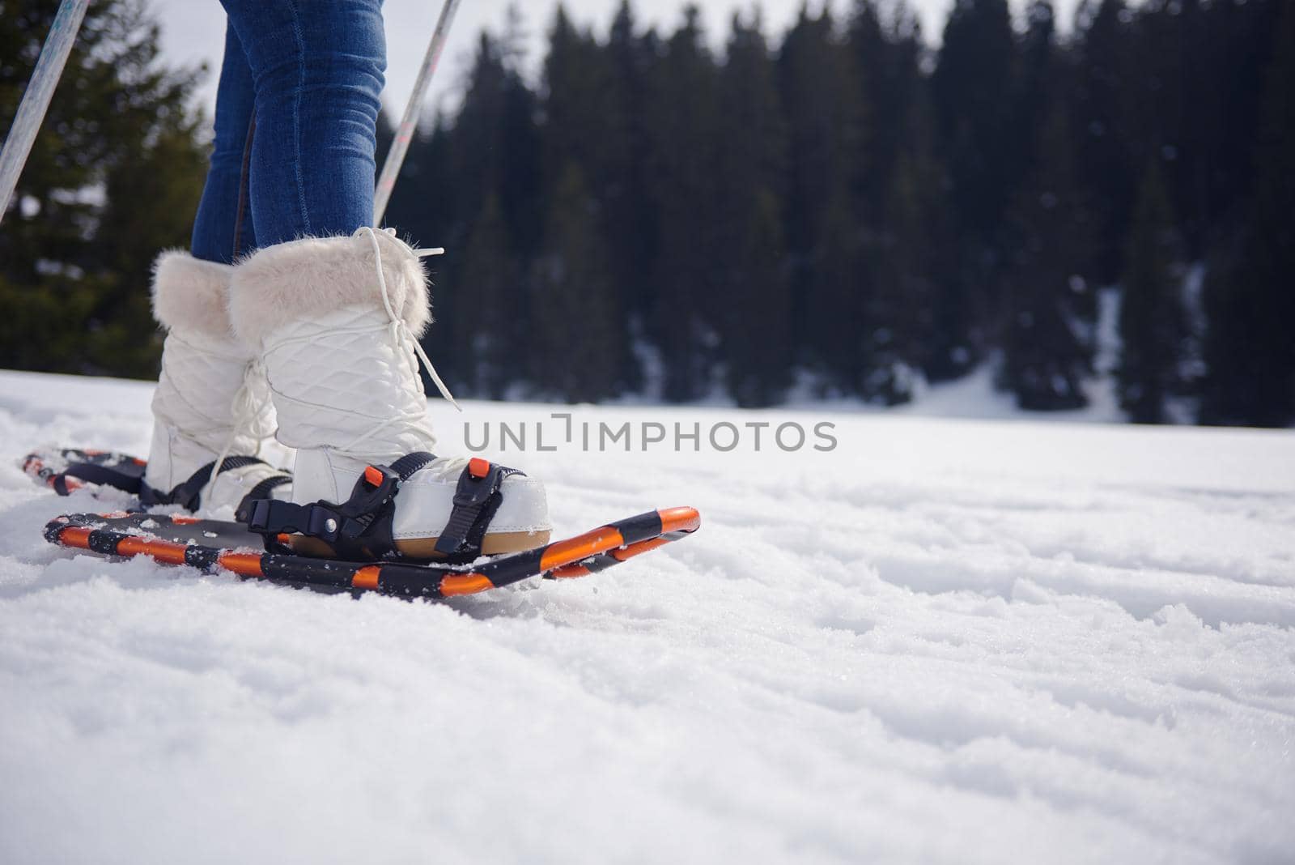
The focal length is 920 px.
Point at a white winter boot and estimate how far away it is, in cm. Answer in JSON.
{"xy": [368, 410], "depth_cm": 77.1}
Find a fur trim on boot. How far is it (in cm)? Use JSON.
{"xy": [327, 283], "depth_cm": 75.8}
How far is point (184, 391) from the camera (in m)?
0.994
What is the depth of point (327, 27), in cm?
80.1
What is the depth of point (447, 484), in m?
0.747
